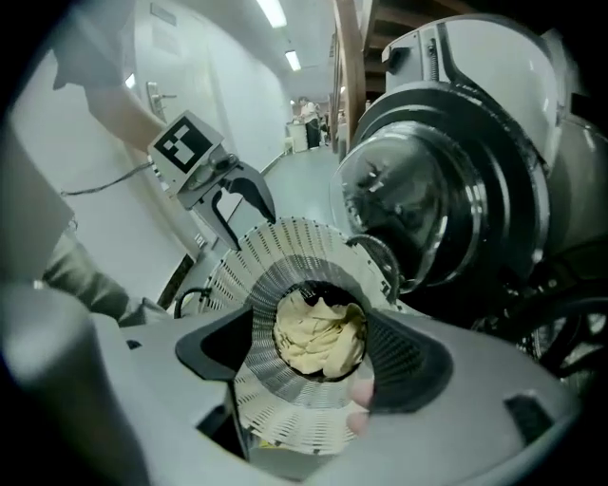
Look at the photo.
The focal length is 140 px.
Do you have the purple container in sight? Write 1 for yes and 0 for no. 0
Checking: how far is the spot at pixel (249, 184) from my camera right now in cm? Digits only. 21.6
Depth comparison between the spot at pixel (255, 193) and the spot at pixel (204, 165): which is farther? spot at pixel (255, 193)
